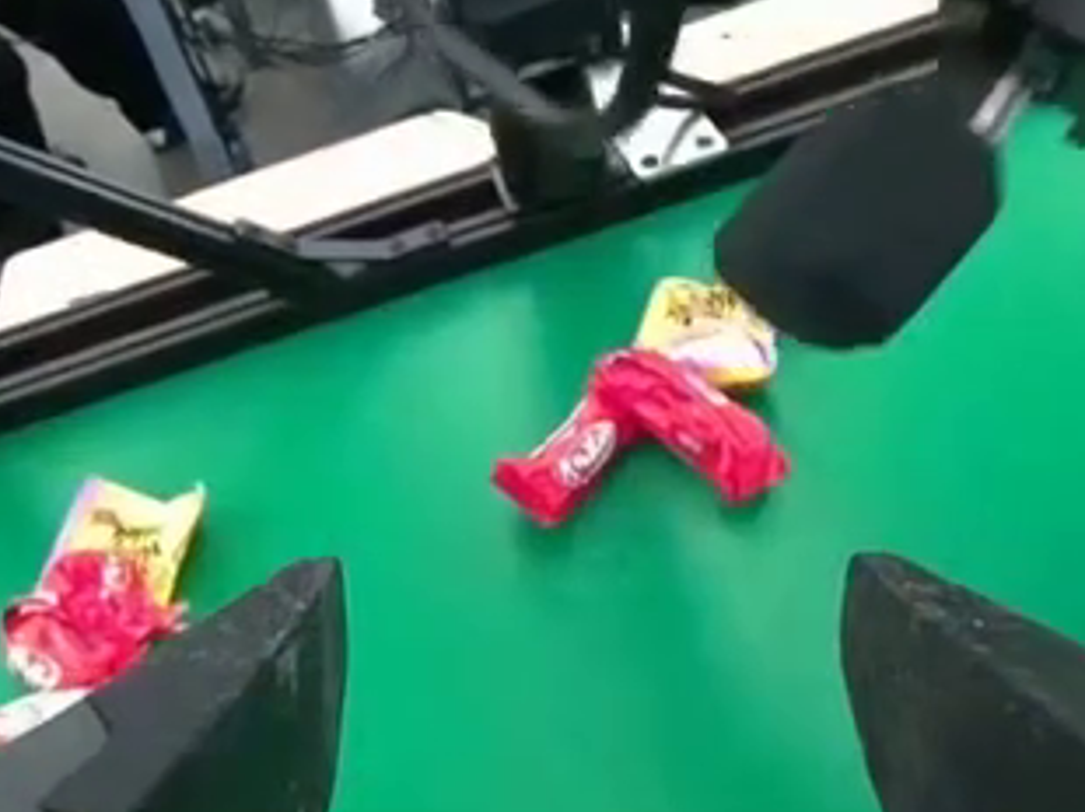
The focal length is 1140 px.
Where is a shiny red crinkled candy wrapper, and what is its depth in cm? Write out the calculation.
Pixel: (82, 628)
Edge pixels: (26, 684), (137, 572)
Apparent size = √((137 - 26)² + (684 - 572)²) = 158 px
True size ≈ 5.9 cm
Distance from the camera = focal length · true size / apparent size = 1140 · 5.9 / 158 = 42.6 cm
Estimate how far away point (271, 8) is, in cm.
294.5
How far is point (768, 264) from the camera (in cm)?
20.6
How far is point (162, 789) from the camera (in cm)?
6.4
